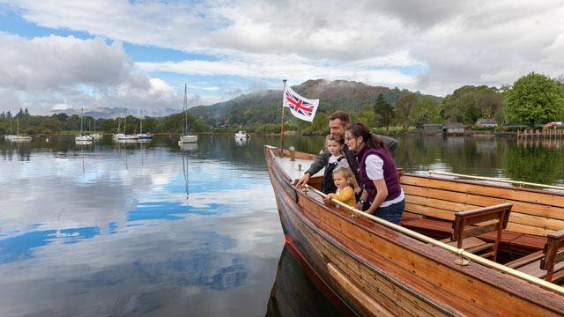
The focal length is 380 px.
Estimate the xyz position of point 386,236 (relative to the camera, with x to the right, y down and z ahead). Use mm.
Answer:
(1183, 884, 4285)

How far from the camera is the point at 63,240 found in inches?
405

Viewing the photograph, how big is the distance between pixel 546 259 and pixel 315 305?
13.8 ft

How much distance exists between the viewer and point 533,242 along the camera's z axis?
5.79 m

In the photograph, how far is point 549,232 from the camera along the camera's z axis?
19.3 feet

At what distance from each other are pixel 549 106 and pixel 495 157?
56.8 metres

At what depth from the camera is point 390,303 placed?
4250 mm

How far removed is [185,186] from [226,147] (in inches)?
1743

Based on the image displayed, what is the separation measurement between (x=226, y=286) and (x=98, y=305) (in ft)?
7.51

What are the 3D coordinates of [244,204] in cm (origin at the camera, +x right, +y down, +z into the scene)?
(-148, 182, 1491)

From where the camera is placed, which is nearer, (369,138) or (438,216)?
(369,138)

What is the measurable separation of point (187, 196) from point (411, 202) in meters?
11.3

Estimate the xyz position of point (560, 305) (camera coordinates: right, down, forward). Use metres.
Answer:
(1.98, 1.05, 2.68)

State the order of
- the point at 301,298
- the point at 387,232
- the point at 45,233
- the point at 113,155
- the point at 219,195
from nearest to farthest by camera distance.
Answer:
the point at 387,232
the point at 301,298
the point at 45,233
the point at 219,195
the point at 113,155

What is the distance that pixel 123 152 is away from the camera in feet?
160

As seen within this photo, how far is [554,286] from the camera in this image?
2779 millimetres

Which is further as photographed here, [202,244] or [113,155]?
[113,155]

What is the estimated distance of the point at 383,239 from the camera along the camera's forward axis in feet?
14.1

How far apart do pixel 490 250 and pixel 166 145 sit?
2881 inches

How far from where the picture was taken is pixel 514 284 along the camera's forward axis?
3020 millimetres

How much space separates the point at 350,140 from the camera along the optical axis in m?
5.32

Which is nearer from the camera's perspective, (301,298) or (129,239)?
(301,298)

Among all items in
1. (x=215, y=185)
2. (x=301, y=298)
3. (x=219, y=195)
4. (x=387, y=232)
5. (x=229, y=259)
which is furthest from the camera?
(x=215, y=185)
